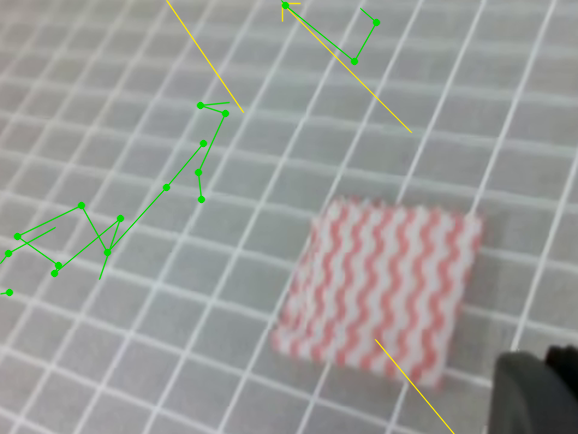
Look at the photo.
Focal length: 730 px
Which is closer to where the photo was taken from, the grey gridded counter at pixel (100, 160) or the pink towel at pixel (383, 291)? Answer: It looks like the pink towel is nearer.
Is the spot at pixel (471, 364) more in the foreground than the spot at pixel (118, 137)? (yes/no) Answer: Yes
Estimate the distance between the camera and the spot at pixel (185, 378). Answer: Maybe 45.5 centimetres.
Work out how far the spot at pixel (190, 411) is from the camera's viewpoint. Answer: I'd say 44.0 centimetres.
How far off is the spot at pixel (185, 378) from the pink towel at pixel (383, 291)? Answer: I get 13.6 centimetres.
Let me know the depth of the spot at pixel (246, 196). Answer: 52.4 centimetres or so.
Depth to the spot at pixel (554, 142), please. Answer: 46.5 centimetres or so.
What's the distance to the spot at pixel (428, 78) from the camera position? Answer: Approximately 52.8 centimetres.
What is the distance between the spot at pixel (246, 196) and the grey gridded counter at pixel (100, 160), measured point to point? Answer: They're about 15.1 centimetres apart.
